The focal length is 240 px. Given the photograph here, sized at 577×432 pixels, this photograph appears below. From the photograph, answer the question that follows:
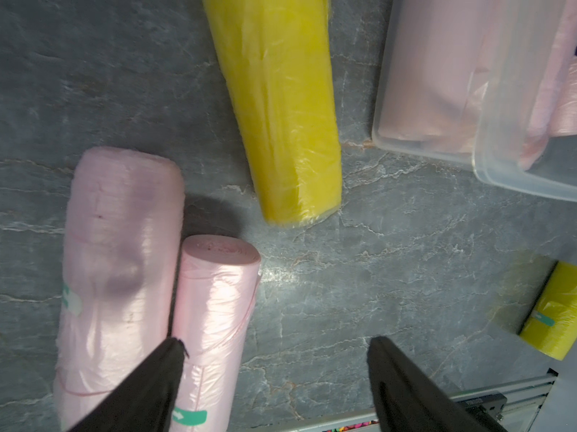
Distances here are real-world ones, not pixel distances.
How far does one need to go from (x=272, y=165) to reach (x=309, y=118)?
2.8cm

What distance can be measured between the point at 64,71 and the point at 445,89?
0.201 meters

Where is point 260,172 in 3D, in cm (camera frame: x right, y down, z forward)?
(-1.5, -2.2, 12.7)

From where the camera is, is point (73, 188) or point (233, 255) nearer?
point (73, 188)

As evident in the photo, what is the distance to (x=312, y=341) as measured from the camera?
22.7 centimetres

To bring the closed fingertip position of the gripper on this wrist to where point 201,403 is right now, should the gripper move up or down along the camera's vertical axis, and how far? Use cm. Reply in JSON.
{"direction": "down", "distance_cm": 5.7}

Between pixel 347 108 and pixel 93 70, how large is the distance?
0.153m

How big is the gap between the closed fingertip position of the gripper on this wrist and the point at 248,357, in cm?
12.6

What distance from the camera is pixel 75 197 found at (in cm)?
9.4

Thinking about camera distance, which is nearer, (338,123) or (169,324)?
(169,324)

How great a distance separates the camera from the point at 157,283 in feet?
0.378

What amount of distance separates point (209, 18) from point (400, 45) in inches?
4.76

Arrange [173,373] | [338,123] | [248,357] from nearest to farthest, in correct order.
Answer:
[173,373]
[338,123]
[248,357]

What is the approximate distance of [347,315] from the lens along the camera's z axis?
0.237m

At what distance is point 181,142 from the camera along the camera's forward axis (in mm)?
138

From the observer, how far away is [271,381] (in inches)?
8.66

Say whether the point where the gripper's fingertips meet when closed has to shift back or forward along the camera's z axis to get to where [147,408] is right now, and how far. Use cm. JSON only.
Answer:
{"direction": "back", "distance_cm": 2.5}

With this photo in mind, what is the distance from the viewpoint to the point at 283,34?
101mm

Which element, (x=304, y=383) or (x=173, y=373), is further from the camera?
(x=304, y=383)

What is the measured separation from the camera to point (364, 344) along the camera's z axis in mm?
259

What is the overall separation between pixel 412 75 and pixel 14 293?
0.258 meters

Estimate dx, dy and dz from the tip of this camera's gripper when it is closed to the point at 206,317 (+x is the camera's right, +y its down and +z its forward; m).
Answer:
(-0.039, 0.004, 0.037)

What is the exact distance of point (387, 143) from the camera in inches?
6.96

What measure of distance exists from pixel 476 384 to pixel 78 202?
0.541 m

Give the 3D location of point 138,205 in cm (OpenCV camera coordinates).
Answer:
(-6.5, -0.4, 10.1)

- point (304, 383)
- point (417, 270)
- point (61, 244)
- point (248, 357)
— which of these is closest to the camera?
point (61, 244)

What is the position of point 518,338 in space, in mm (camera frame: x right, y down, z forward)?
(360, 181, 413)
